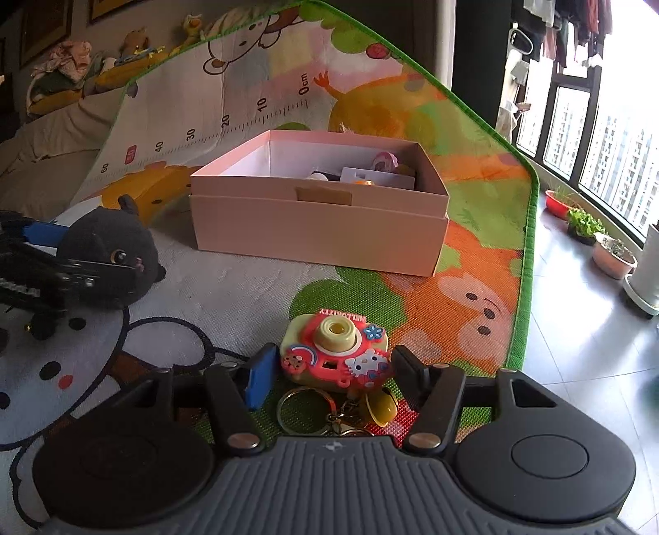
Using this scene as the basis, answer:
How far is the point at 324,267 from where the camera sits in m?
0.236

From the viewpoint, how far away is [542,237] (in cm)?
153.5

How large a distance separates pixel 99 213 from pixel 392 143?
0.324m

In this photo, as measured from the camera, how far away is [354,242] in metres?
0.220

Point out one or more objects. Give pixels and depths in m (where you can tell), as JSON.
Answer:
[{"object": "pink cardboard box", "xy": [317, 230], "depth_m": 0.219}, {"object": "ring", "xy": [302, 411]}, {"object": "cartoon play mat", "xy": [255, 288], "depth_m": 0.214}]

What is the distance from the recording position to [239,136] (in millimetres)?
560

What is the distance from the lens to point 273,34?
1.648 feet

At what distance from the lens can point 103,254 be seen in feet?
0.482

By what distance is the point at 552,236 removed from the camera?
1.563 meters

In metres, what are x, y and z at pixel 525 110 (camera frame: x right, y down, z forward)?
(2.146, -1.879, 2.545)

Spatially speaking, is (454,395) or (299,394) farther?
(299,394)

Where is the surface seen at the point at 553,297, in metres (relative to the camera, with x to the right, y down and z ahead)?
(0.969, 0.086, 1.099)

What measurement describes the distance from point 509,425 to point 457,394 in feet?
0.065

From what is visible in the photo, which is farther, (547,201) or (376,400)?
(547,201)

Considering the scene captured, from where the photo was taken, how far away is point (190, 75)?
0.573 meters

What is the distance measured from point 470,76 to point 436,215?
1.030 meters

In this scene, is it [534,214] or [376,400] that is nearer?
[376,400]

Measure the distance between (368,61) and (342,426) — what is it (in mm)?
562
